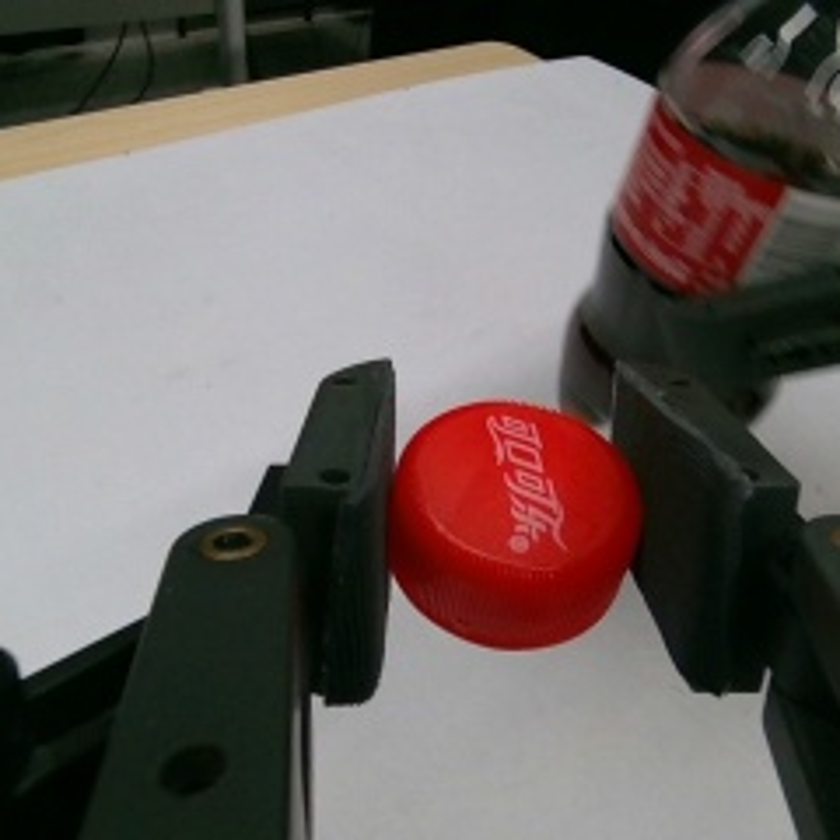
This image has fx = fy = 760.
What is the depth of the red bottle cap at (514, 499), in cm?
9.9
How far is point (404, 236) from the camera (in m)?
0.402
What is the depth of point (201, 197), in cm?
40.0
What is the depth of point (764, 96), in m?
0.157
